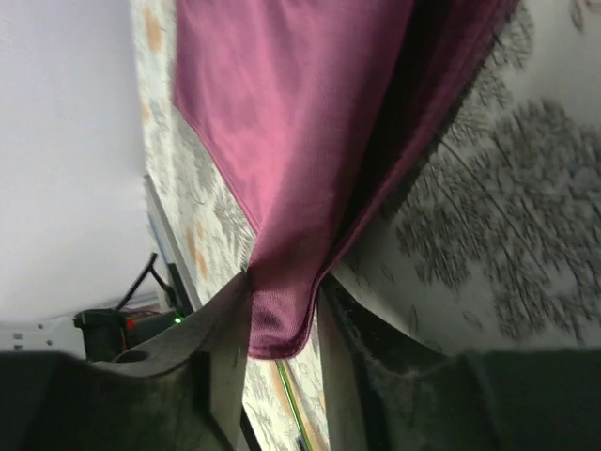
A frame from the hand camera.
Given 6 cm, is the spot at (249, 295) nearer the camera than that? No
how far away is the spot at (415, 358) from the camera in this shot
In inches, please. 2.8 in
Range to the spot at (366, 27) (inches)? 3.8 in
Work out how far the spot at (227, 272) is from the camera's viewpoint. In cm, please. 30.5 cm
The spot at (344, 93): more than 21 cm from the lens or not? No
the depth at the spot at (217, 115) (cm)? 24.1 cm
